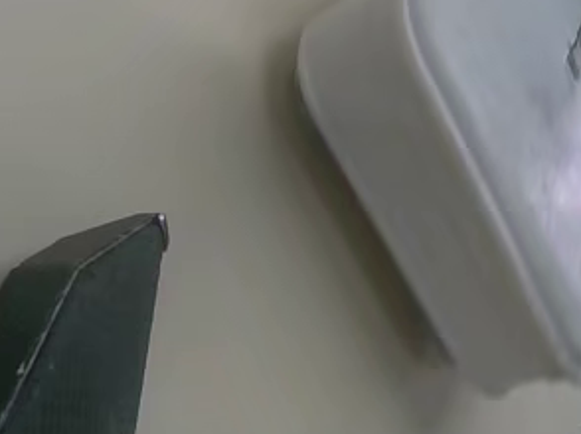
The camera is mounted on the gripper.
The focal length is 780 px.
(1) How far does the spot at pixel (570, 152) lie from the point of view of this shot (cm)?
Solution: Depth: 16 cm.
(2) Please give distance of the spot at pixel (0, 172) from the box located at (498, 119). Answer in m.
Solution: About 0.08 m, straight-line.
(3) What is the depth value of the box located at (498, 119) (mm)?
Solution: Close to 133 mm.
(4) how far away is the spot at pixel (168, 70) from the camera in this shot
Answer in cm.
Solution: Somewhere near 12 cm.
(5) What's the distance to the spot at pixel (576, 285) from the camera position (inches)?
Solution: It's roughly 5 in from the lens.
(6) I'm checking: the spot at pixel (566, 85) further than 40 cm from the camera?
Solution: no
